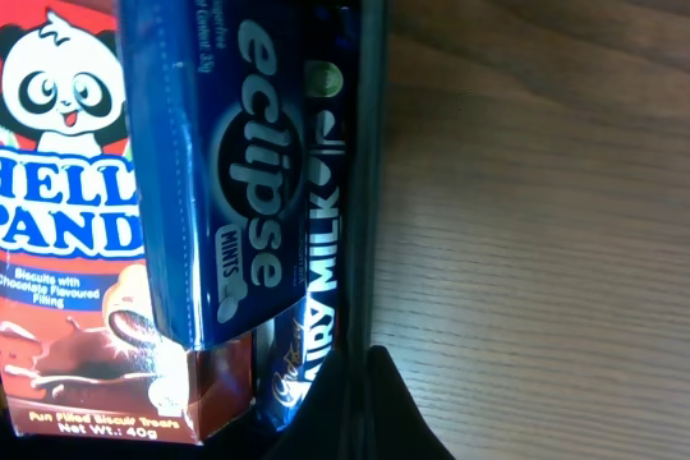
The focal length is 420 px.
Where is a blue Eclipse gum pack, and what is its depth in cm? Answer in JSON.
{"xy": [211, 50], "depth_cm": 8.1}
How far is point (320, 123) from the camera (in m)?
0.112
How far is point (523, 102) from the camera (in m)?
0.140
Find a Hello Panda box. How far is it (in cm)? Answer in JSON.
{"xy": [104, 381], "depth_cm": 11.9}
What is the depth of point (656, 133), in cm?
14.0
